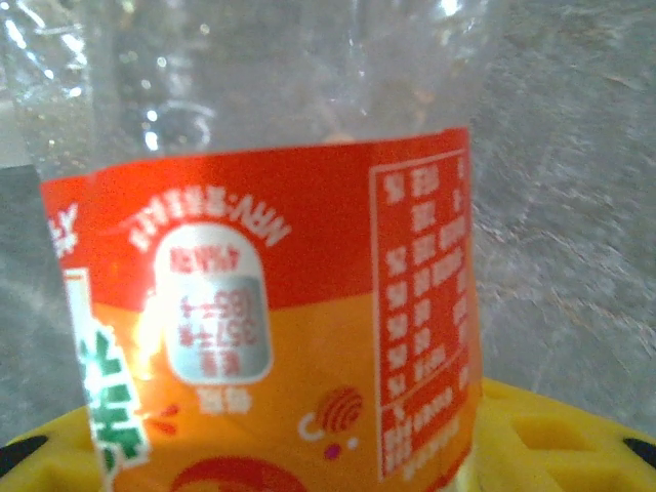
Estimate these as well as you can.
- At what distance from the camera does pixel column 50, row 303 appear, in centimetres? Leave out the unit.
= 13.0
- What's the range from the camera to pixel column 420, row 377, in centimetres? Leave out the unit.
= 5.8
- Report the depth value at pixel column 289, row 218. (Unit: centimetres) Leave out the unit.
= 4.8
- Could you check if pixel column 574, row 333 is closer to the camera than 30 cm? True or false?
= True
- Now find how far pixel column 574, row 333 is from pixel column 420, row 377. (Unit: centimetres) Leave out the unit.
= 9.6
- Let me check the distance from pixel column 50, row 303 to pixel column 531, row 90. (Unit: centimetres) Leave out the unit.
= 16.6
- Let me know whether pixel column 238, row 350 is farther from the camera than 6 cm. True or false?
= False
